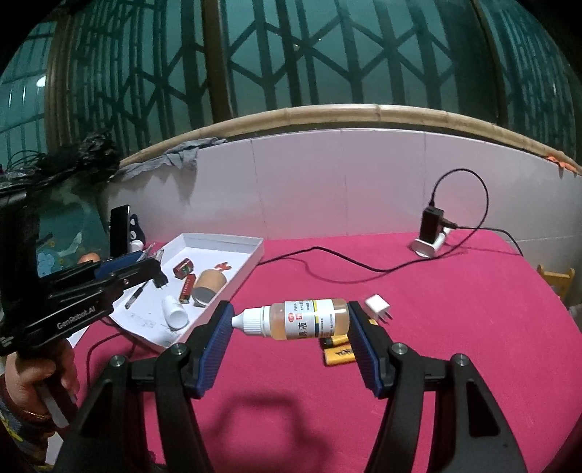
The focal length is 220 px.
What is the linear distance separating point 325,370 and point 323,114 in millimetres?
485

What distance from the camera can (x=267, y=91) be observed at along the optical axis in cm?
58.1

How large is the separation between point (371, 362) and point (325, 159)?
446 mm

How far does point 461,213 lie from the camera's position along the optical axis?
1.482ft

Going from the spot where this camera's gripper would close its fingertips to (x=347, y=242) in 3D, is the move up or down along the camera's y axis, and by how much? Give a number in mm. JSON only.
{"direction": "up", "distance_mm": 45}

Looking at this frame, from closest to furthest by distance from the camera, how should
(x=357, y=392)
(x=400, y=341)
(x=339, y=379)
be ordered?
(x=357, y=392) < (x=339, y=379) < (x=400, y=341)

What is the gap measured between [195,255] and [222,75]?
1.609 ft

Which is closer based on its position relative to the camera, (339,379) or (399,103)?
(339,379)

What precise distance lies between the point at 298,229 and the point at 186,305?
0.31 metres

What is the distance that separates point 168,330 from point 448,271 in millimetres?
511

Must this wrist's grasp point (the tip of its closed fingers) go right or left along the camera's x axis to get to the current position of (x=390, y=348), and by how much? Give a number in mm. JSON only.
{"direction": "right", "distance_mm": 36}

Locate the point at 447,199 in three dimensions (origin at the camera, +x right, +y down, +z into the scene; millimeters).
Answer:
(393, -113, 444)

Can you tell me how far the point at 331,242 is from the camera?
50.7cm

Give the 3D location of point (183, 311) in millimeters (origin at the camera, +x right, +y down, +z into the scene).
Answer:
(-162, 102, 309)

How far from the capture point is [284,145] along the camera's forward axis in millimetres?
447

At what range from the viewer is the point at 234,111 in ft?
2.05

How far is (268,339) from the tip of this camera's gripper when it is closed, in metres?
0.19

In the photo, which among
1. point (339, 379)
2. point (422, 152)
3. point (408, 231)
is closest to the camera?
point (339, 379)

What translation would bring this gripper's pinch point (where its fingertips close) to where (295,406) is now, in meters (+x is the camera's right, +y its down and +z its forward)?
(0.006, 0.141, 0.074)

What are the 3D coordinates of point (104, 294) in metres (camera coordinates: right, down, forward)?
(-0.123, 0.032, 0.109)

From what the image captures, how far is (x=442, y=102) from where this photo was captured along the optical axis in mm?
496

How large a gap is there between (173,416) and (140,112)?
98.1 cm

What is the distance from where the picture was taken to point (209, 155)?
1.552ft

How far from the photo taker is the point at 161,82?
22.19 inches

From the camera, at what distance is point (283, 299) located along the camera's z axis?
0.36 meters

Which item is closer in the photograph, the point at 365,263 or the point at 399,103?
the point at 365,263

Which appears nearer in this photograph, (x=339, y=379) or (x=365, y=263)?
(x=339, y=379)
